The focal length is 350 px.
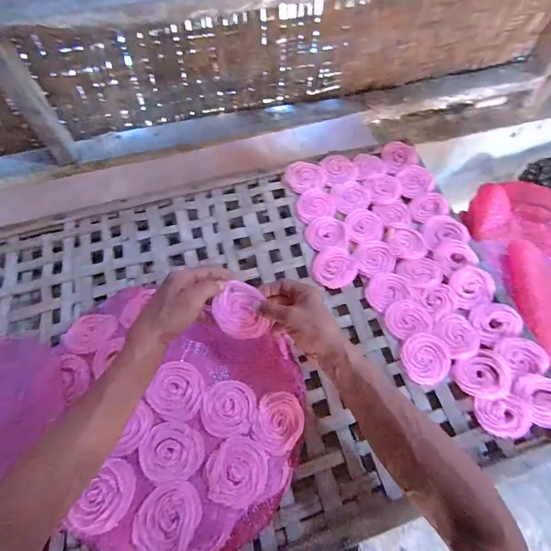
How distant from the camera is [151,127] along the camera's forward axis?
889 millimetres

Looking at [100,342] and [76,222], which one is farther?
[76,222]

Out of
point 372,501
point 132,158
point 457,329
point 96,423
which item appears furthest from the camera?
point 132,158

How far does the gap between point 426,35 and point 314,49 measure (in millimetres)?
311

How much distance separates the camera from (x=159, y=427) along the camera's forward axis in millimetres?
440

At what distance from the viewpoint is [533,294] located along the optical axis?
0.89m

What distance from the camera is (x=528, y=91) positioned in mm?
1073

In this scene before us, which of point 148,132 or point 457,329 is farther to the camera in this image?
point 148,132

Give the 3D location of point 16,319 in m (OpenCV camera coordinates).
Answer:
(-0.401, 0.069, 0.538)

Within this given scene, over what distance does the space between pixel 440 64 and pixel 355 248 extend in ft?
2.36

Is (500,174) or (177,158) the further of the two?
(500,174)

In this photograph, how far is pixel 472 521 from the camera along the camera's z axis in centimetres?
31.2

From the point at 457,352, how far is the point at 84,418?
50.5 centimetres

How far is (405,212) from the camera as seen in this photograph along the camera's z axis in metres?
0.66

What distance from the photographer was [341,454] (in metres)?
0.47

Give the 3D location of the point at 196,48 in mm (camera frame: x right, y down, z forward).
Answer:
(-172, -493, 793)

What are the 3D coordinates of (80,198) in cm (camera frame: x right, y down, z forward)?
(-40.3, -15.7, 73.3)

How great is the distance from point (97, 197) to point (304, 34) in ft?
1.90

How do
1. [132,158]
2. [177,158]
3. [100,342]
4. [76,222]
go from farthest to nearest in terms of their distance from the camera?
[132,158] → [177,158] → [76,222] → [100,342]

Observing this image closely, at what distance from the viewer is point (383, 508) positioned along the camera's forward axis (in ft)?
1.42

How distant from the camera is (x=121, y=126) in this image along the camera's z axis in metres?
0.87

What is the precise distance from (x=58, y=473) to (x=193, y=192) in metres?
0.48

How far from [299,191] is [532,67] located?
2.913 feet
